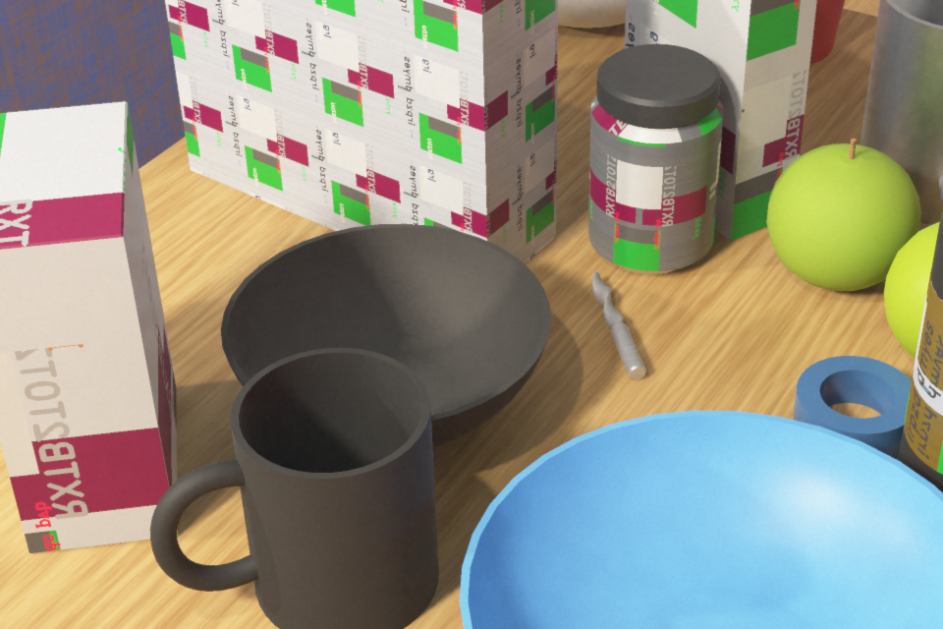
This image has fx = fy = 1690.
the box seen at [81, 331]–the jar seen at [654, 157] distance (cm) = 29.0
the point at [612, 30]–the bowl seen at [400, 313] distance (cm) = 31.6
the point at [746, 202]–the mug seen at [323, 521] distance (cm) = 32.9
